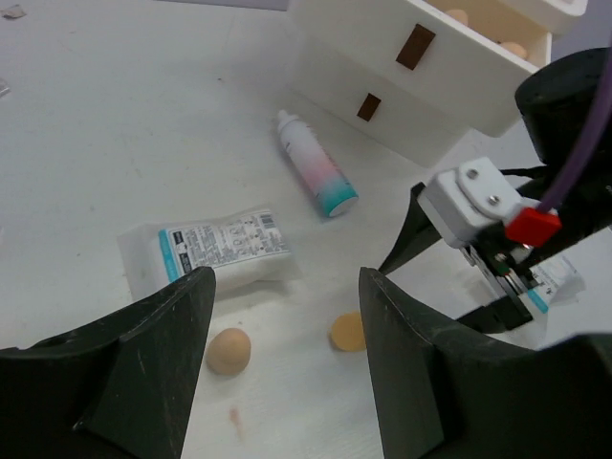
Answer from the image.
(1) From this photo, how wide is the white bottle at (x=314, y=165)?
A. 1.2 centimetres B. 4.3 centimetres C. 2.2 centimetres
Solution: B.
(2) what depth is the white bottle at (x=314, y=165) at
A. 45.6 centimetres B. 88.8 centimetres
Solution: A.
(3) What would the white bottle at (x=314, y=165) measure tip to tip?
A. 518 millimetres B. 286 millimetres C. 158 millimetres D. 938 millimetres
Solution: C.
